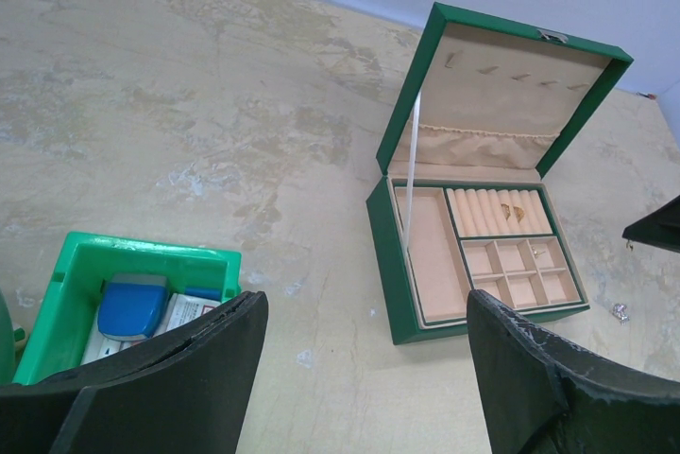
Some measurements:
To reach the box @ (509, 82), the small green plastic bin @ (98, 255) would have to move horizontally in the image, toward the right.
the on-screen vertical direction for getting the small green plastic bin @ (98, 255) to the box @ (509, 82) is up
